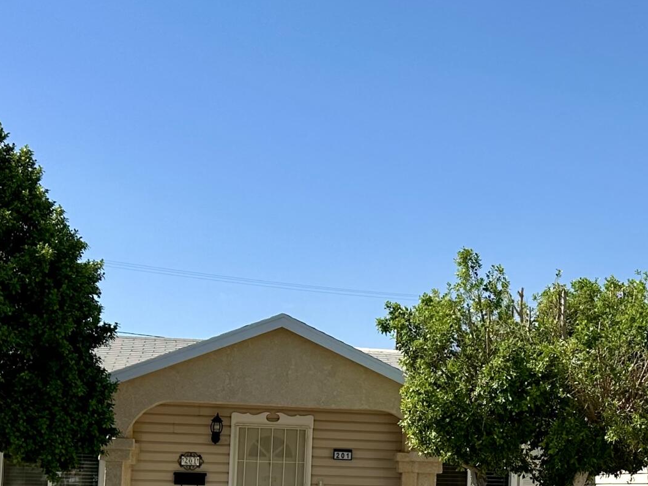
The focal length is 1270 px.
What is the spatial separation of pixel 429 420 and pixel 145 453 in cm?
650

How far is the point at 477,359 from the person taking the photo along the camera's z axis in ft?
41.9

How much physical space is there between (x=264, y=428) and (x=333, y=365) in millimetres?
2018

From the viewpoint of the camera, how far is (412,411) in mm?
12930

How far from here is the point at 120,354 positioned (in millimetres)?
19731

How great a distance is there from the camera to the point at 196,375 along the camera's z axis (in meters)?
16.7

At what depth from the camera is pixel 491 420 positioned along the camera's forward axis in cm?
1239

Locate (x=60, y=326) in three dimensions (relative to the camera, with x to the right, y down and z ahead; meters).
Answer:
(-2.51, 0.83, 12.89)

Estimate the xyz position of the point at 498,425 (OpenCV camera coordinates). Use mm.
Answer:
(1715, 1803, 12389)

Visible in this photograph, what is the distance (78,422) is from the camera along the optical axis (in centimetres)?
1302

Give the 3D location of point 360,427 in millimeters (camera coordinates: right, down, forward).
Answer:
(536, 2672, 18403)

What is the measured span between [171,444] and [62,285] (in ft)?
18.5

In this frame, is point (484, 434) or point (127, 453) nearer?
point (484, 434)

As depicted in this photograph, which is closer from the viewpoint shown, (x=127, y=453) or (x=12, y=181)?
(x=12, y=181)

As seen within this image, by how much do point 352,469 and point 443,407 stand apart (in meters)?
6.03

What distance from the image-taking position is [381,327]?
44.5 feet

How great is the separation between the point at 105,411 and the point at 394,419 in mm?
5856

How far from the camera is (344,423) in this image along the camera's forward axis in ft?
60.3

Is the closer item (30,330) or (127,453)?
(30,330)

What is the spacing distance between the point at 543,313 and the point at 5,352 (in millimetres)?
5455

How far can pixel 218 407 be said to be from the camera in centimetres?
1821
